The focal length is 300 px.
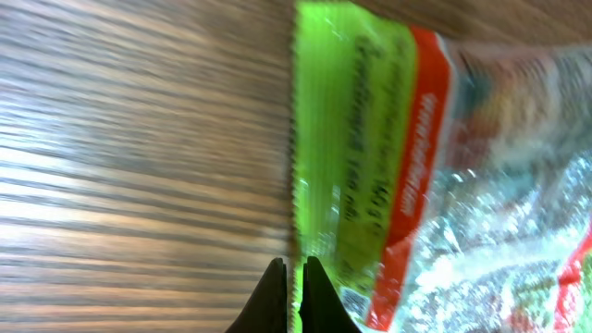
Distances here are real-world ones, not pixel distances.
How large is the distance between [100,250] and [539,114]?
138 mm

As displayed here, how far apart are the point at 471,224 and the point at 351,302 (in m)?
0.048

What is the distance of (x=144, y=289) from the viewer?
0.102 metres

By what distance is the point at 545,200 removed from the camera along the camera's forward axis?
97 mm

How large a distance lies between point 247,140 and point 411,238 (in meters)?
0.059

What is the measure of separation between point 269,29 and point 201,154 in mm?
37

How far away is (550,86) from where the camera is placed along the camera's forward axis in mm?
88

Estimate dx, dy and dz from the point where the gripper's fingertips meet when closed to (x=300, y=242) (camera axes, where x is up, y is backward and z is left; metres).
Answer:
(0.008, -0.006, -0.002)

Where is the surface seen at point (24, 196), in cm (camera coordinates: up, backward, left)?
(-0.7, -7.6, 7.0)

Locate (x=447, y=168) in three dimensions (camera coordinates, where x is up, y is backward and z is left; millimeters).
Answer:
(0, -88, -44)

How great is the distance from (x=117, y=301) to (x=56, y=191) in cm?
4.6

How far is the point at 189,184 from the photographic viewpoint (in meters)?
0.086

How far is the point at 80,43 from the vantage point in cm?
6.4

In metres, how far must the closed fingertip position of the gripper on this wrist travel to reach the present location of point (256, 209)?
0.024

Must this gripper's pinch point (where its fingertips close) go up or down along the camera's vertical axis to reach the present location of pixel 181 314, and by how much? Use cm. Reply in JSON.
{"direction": "down", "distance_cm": 2.2}

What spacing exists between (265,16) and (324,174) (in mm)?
45

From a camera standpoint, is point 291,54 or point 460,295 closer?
point 291,54

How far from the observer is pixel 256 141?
8.5cm

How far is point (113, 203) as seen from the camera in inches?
3.28

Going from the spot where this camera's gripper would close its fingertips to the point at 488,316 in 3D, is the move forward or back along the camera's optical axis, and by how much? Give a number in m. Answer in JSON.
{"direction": "forward", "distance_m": 0.018}

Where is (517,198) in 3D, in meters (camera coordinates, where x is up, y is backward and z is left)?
(-0.010, -0.096, -0.071)

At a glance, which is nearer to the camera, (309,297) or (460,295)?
(309,297)

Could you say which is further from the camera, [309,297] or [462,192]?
[462,192]

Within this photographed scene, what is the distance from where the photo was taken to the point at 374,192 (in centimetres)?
8.8

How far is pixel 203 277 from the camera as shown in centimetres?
10.5
